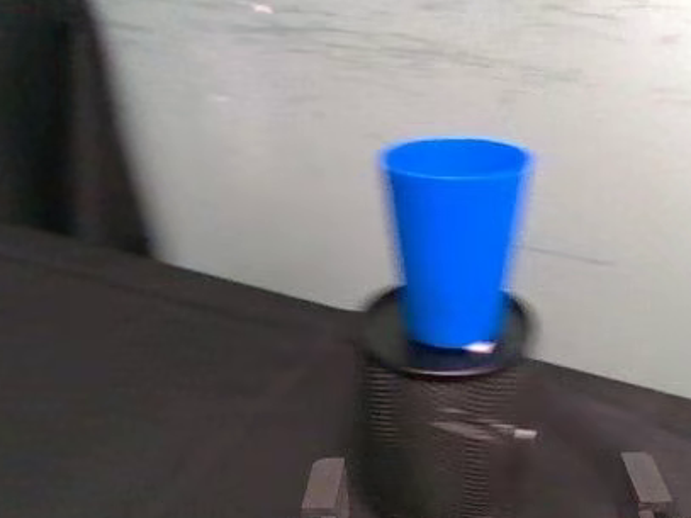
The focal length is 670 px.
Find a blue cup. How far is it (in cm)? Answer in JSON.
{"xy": [455, 189], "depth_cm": 25.6}
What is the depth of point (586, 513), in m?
0.335
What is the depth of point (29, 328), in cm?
48.9
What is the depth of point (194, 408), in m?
0.409
